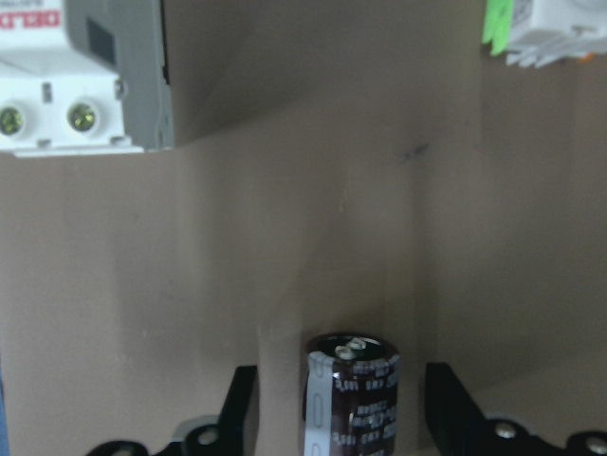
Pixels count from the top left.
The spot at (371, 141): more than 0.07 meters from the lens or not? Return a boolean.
true

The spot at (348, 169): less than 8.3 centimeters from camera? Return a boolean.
false

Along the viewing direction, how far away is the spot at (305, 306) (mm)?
155

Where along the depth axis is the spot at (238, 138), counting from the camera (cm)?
14.8

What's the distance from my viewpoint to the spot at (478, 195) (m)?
0.152

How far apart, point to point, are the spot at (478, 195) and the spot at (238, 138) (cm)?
8.5

